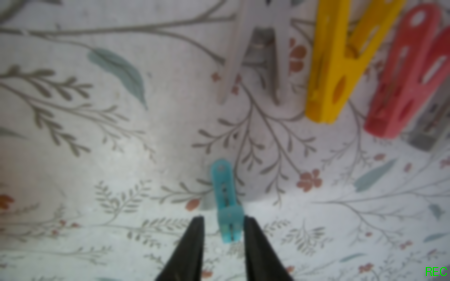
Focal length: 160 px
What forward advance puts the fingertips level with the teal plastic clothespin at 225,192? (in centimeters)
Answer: 0.9 cm
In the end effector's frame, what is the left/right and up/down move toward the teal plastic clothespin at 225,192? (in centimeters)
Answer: right 0.1 cm, up 1.7 cm
